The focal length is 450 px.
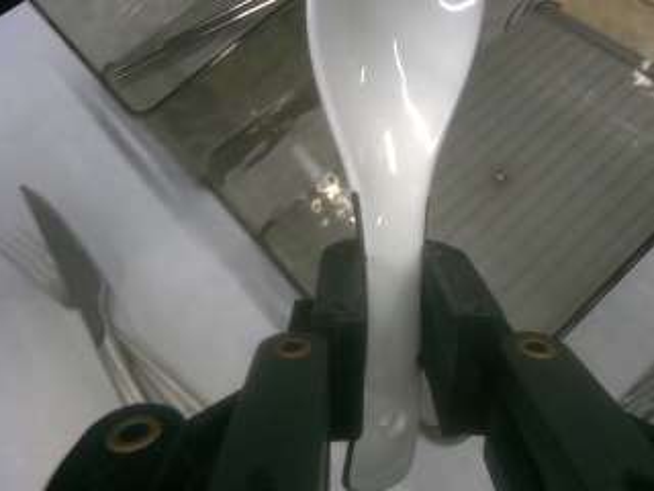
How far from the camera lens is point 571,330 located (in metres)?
0.214

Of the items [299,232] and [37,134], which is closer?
[299,232]

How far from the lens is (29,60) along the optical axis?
36.2cm

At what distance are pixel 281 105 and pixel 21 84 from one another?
0.699 ft

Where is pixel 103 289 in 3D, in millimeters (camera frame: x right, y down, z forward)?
(-132, 26, 271)

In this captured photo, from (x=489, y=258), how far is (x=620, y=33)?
175mm

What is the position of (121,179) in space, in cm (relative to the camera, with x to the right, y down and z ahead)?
(-13.5, -4.4, 30.1)

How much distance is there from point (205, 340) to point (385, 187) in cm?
19.2

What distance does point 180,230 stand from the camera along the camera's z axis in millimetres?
277

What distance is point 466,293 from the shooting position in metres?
0.077

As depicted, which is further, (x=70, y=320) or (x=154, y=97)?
(x=154, y=97)

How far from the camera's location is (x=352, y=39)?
0.083m

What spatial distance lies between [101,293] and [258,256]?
97mm

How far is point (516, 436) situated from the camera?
61 millimetres

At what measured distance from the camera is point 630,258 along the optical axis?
22.2 cm

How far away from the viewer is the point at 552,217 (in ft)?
0.775

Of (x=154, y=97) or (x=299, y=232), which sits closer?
(x=299, y=232)

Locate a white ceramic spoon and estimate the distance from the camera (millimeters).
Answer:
(389, 113), 84 millimeters
